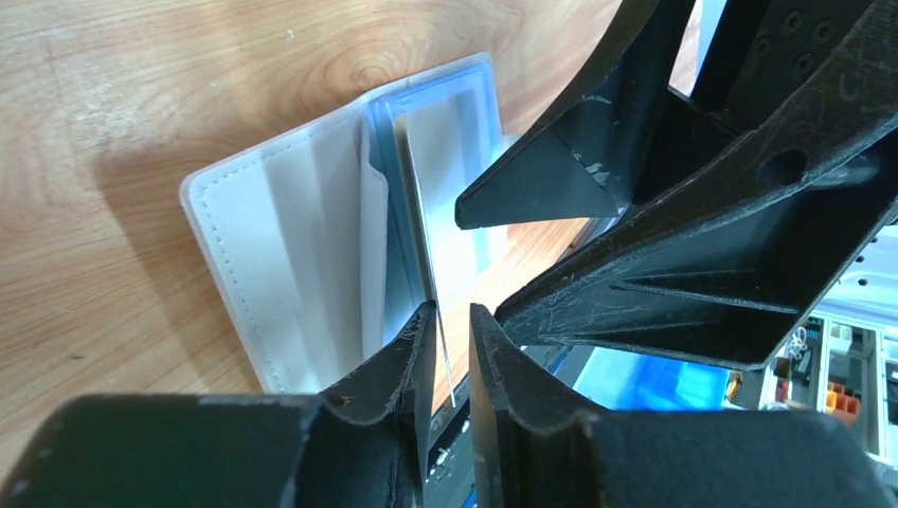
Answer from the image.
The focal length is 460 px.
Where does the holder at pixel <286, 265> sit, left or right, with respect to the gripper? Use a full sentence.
Measured against the claw, the holder at pixel <286, 265> lies left.
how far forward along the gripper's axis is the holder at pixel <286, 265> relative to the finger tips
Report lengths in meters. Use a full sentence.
In the gripper's forward direction, the gap from the tips to the holder at pixel <286, 265> measures 0.007 m.
